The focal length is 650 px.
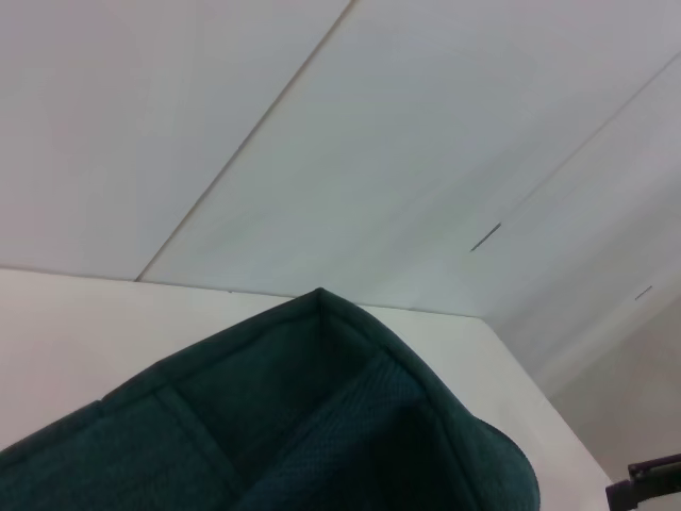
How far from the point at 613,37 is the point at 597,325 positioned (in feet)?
2.86

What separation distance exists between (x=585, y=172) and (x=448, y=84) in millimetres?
299

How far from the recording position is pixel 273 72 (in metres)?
0.38

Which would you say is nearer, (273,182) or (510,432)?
(273,182)

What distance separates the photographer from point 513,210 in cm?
68.4

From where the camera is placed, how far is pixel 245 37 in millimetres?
349

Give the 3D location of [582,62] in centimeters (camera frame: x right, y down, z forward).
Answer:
(19.9, -15.7, 52.5)

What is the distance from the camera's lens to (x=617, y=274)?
1.07 metres

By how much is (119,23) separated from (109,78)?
3.1cm

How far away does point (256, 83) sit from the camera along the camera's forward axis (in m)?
0.38

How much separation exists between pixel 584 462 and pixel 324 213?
52.5cm

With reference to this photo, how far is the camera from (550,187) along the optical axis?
2.241 ft

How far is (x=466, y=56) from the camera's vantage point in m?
0.45

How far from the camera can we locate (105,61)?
0.32 m

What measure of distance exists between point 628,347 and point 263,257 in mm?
1230

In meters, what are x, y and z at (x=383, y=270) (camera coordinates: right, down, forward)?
(0.051, 0.013, 0.655)

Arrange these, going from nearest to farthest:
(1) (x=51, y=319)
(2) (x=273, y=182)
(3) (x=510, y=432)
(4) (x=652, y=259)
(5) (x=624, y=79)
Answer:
(1) (x=51, y=319)
(2) (x=273, y=182)
(5) (x=624, y=79)
(3) (x=510, y=432)
(4) (x=652, y=259)

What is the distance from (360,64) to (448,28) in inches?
2.52

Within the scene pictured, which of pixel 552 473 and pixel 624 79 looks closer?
pixel 624 79

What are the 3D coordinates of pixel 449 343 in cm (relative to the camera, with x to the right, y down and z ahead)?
(14.2, 10.4, 79.4)

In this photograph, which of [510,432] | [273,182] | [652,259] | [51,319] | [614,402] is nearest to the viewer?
[51,319]

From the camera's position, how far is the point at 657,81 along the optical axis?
24.06 inches
